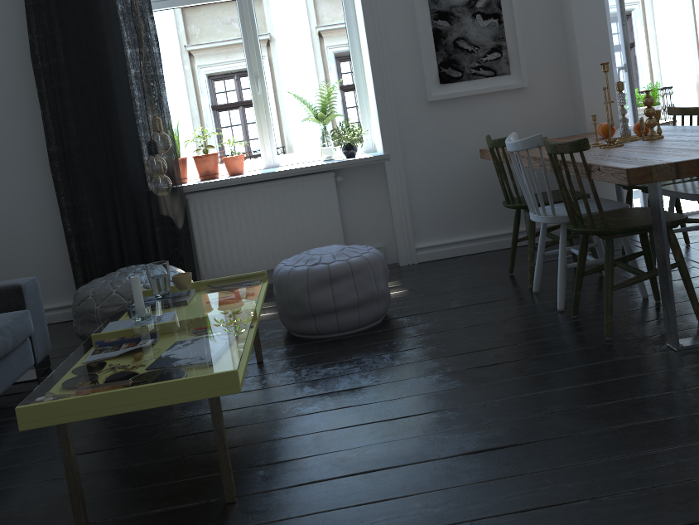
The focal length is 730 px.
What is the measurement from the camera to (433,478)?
2.14 m

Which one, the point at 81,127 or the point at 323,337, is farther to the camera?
the point at 81,127

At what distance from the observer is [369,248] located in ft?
12.6

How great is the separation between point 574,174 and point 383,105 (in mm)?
1999

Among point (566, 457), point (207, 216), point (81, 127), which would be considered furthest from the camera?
point (207, 216)

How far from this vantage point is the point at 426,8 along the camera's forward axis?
4.70 meters

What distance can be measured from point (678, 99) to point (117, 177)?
11.7 metres

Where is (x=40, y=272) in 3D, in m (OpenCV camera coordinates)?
(-2.03, 0.06, 4.89)

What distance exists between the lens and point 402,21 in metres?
4.71

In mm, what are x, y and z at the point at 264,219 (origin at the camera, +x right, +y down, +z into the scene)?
(-571, -292, 4927)

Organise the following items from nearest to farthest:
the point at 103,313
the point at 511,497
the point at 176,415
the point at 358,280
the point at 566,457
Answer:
the point at 511,497 → the point at 566,457 → the point at 176,415 → the point at 358,280 → the point at 103,313

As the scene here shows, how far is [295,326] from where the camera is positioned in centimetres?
369

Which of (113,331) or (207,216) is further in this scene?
(113,331)

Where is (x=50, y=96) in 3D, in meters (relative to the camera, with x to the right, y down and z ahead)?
(-1.89, -1.04, 4.55)

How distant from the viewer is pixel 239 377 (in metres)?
2.14

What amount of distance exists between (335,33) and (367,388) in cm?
313

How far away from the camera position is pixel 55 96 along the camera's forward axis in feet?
14.9

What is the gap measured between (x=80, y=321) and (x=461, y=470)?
2.59 metres

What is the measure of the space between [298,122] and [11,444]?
120 inches

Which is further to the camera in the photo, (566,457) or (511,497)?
(566,457)

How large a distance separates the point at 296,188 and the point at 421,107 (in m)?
1.01

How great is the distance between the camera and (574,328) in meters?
3.19

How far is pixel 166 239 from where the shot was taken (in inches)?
188
